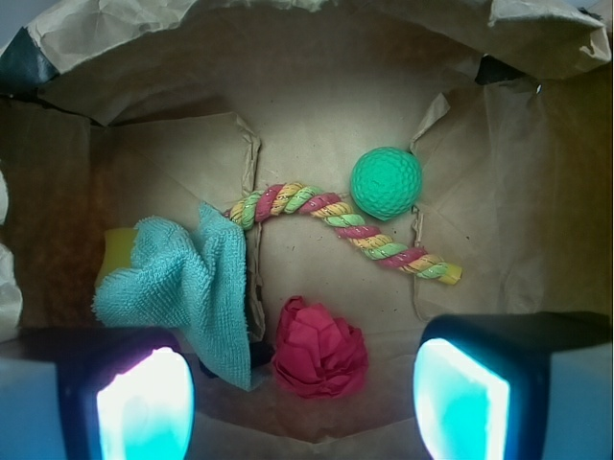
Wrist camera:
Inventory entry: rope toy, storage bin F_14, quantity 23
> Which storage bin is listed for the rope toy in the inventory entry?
Bin F_14
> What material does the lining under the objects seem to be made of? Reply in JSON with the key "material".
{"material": "paper"}
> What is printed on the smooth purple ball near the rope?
The ball near the rope is green and textured rather than smooth and purple, and no print can be seen on it.
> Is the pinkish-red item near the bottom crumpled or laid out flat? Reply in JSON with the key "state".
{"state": "crumpled"}
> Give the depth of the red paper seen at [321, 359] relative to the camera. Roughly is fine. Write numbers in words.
eighteen centimetres
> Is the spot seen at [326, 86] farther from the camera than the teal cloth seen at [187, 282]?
yep
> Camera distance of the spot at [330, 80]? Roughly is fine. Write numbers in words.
nineteen centimetres
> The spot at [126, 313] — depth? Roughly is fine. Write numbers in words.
fourteen centimetres
